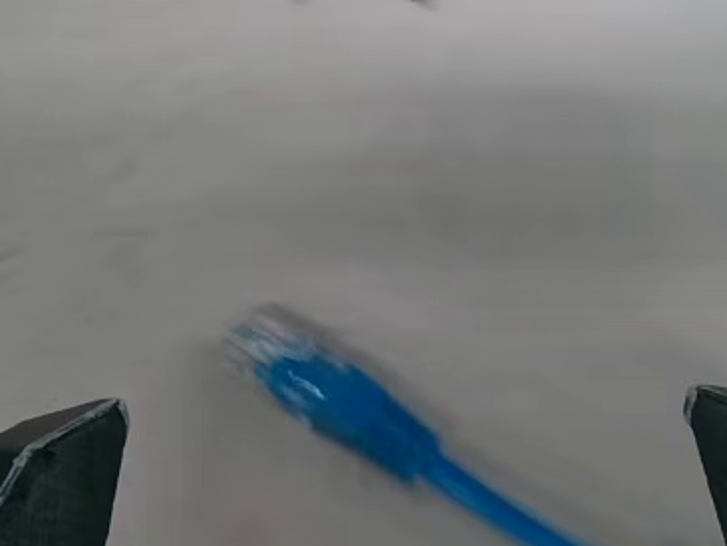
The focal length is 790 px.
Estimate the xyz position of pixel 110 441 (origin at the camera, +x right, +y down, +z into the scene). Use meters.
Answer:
(-0.030, 0.020, 0.090)

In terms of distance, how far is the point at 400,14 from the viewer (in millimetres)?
187

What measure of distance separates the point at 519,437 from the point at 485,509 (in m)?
0.013

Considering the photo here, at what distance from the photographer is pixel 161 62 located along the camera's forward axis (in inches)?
6.73

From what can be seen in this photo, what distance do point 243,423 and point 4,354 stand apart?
4.2cm

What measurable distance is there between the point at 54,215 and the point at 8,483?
8.5 centimetres

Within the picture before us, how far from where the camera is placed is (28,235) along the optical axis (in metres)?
0.140

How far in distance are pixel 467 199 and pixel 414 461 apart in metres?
0.057

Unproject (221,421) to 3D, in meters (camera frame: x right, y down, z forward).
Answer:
(-0.022, 0.023, 0.118)

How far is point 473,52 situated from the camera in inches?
7.13

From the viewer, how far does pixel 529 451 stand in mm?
119

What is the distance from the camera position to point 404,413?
0.121 metres

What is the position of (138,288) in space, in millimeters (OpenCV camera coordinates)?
(-39, 3, 134)

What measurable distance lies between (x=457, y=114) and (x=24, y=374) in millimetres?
100

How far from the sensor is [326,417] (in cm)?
12.0

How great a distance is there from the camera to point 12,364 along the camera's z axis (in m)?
0.124

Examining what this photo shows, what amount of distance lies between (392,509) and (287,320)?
3.7 cm

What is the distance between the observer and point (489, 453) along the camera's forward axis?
4.66 inches
